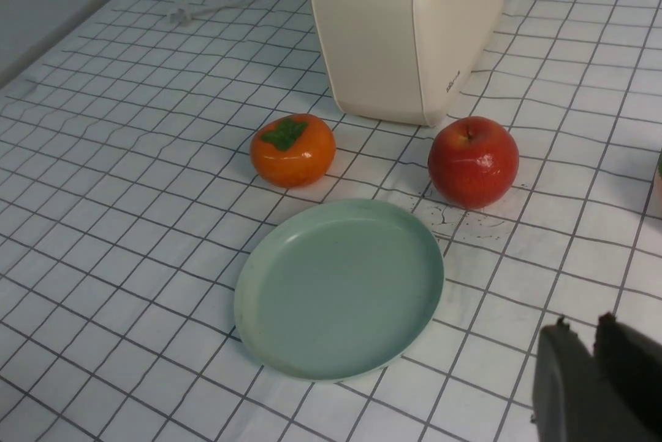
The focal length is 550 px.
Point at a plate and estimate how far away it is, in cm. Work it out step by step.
Location: (341, 288)
Edge pixels: (235, 323), (442, 257)
Span in the image = √((442 − 235)² + (323 − 257)²) = 217 px
Real span ≈ 18.6 cm
Distance = focal length × real span ÷ span in the image = 550 × 18.6 ÷ 217 = 47.1 cm
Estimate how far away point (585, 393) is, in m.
0.086
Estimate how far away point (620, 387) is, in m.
0.092
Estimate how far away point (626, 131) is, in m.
0.543
